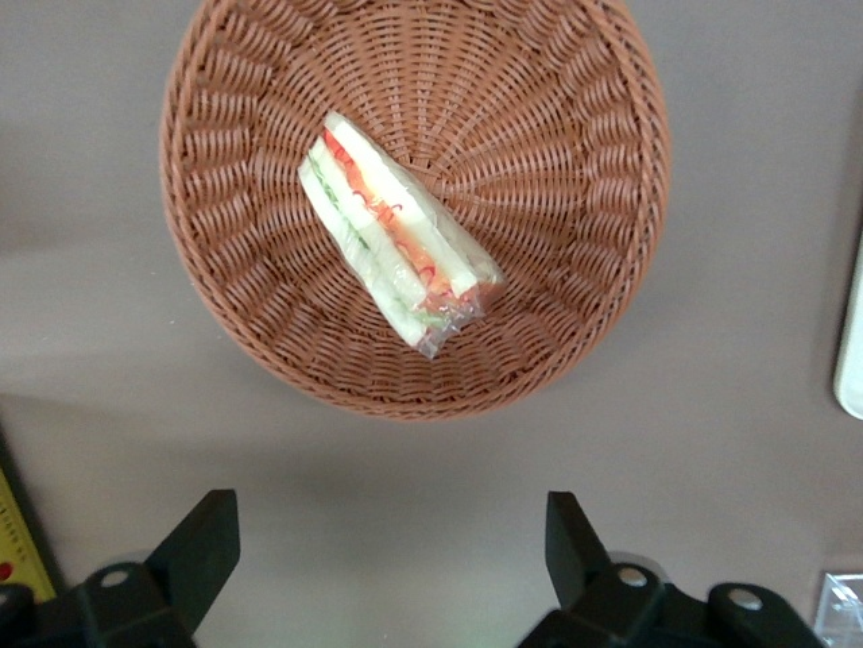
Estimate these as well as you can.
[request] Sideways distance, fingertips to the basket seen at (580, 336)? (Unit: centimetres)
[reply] 10.4 cm right
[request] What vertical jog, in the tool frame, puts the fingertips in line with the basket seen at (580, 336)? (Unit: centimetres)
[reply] 2.1 cm up
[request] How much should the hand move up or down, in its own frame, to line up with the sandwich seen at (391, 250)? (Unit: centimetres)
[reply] 7.5 cm up
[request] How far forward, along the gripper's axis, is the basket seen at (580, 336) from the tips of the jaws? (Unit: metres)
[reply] Roughly 0.168 m
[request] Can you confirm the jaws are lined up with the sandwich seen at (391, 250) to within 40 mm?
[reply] No
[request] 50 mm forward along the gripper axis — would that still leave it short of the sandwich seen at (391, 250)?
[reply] Yes
